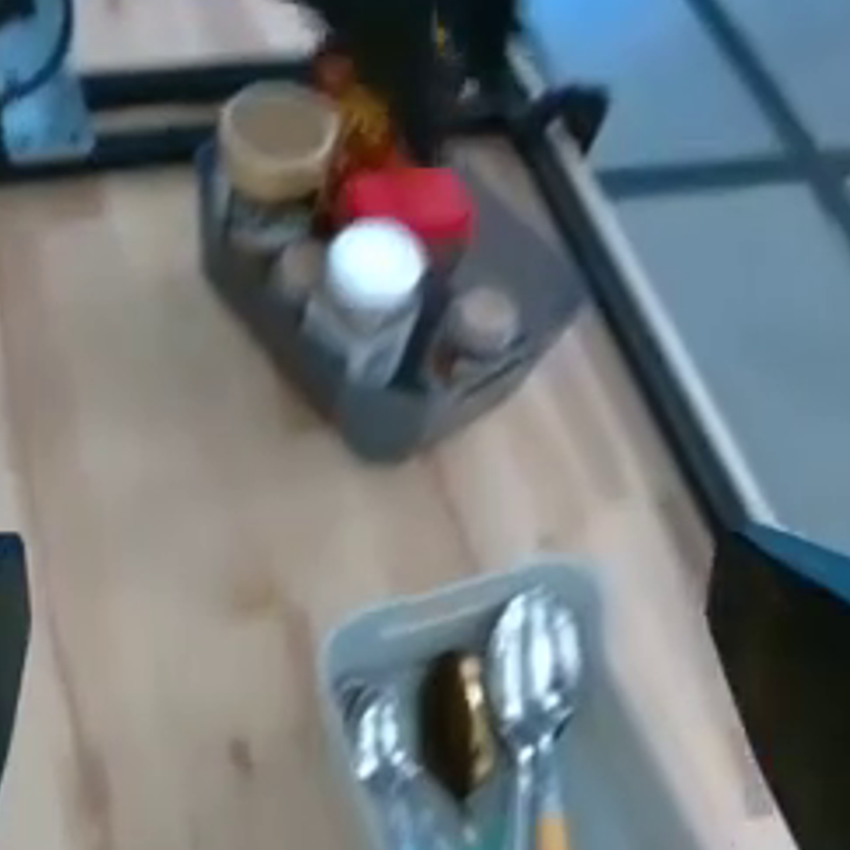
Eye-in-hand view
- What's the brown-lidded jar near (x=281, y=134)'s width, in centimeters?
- 5.2 cm.
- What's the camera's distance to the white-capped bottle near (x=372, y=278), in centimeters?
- 54.4 cm.
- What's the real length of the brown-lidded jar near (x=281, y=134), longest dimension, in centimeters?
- 8.7 cm.
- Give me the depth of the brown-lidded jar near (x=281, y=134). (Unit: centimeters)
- 60.3 cm.
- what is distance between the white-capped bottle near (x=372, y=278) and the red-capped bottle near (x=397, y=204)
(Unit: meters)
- 0.071 m.
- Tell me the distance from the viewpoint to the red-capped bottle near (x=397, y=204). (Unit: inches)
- 23.5 in.
